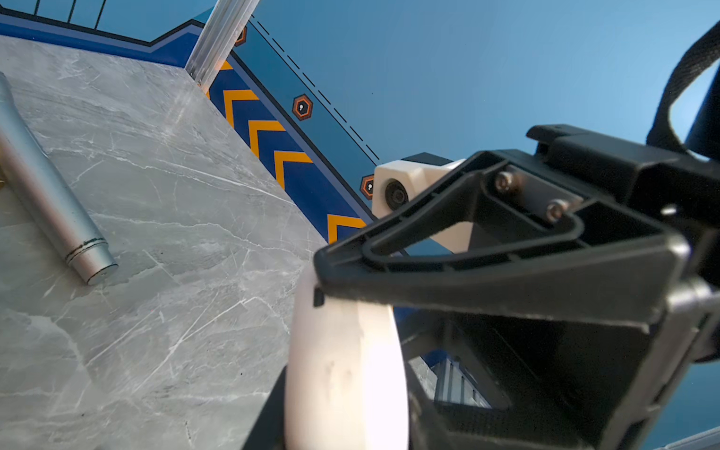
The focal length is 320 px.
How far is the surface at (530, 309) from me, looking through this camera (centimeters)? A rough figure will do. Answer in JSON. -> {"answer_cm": 8}
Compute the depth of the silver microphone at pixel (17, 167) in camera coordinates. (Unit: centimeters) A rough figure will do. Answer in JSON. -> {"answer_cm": 25}
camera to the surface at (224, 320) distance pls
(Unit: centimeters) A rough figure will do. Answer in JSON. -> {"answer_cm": 34}
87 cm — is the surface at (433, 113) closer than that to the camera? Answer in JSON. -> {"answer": true}
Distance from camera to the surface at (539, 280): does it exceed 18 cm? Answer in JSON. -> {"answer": false}
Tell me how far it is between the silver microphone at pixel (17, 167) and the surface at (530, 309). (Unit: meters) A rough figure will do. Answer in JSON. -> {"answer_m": 0.38}
